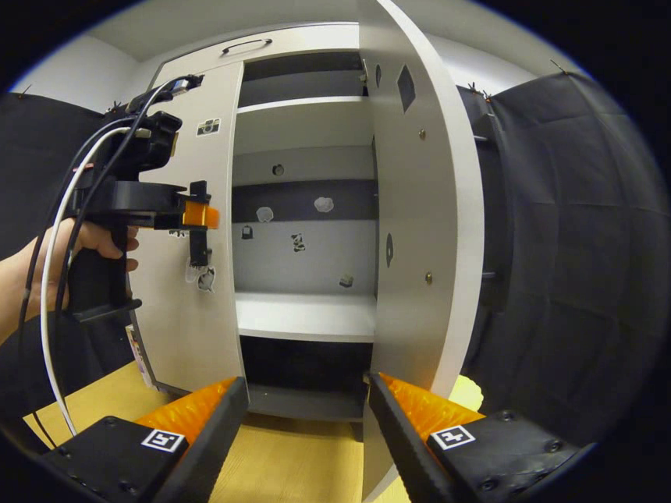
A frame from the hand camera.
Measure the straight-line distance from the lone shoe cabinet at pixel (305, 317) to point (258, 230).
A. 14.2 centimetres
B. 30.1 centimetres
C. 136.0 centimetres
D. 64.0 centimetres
B
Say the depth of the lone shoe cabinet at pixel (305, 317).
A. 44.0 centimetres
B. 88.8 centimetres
A
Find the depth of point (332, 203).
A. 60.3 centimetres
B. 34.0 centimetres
A
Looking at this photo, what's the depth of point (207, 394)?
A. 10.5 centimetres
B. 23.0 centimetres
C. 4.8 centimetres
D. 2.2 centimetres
A
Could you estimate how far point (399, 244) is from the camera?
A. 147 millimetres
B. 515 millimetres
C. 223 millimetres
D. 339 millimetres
C
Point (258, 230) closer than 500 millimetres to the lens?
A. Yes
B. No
B
